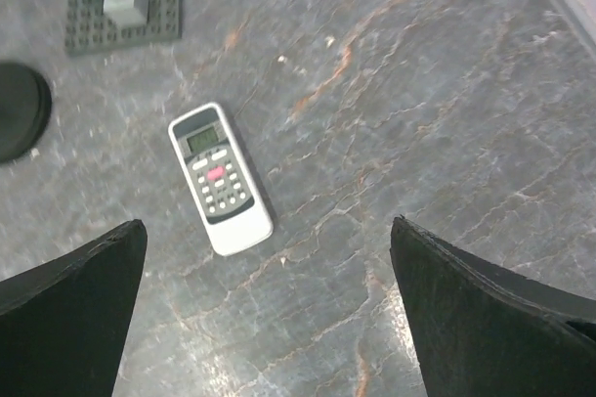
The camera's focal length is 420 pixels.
* **pixel of the remote control:** [219, 179]
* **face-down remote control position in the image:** not found
